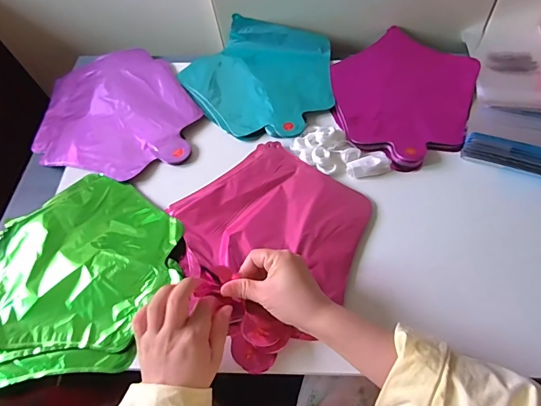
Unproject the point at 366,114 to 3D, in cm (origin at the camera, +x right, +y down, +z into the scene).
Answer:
(14.6, -13.4, 56.6)

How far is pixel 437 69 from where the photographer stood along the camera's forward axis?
57.6cm

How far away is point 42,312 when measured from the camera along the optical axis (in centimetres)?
47.1

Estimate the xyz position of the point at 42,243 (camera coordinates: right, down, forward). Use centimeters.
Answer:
(-29.4, 5.3, 52.0)

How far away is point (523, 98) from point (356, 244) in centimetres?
34.6

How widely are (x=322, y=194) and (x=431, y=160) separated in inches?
6.65

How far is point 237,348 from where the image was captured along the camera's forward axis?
419 mm

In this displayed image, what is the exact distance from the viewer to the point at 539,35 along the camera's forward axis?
0.62m

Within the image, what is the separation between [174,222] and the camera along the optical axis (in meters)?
0.50

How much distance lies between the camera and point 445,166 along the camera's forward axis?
52.2cm

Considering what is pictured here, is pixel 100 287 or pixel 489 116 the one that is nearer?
pixel 100 287

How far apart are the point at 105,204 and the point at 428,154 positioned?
0.45 m

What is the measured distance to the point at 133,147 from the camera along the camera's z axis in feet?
1.90

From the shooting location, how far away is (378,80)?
1.903 feet

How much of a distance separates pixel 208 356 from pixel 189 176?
264mm

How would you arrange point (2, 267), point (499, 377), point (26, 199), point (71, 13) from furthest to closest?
1. point (71, 13)
2. point (26, 199)
3. point (2, 267)
4. point (499, 377)

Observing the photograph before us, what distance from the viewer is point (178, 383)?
36.6 centimetres

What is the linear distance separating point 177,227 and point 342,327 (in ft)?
0.80

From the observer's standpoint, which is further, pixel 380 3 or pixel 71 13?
pixel 71 13

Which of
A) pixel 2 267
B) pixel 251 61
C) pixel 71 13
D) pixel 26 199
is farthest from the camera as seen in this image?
pixel 71 13

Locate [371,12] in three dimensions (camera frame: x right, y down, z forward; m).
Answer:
(0.183, -0.344, 0.676)

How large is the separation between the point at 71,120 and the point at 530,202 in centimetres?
70.8

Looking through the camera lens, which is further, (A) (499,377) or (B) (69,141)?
(B) (69,141)
